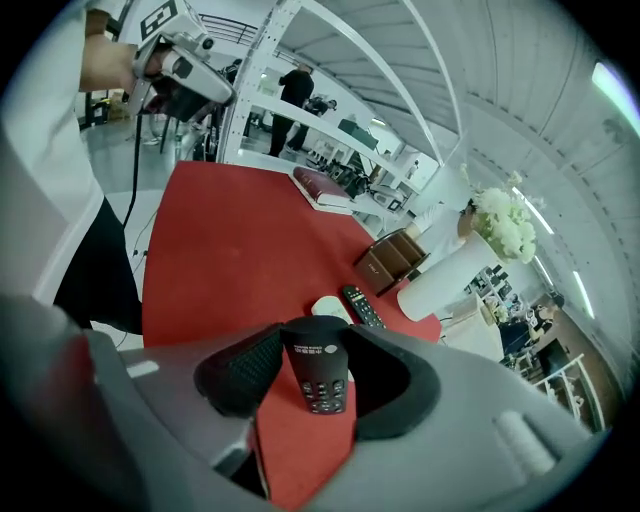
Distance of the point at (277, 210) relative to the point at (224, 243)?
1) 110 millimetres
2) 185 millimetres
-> 2
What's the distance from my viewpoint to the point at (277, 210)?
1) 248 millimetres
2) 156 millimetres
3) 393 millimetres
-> 3
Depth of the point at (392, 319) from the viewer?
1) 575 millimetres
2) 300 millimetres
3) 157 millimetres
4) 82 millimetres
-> 2
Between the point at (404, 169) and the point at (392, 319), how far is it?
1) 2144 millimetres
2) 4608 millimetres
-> 1
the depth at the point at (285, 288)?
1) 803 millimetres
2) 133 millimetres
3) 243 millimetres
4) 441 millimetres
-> 3
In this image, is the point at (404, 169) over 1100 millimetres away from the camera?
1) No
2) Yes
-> 2
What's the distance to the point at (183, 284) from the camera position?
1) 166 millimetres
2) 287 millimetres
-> 1
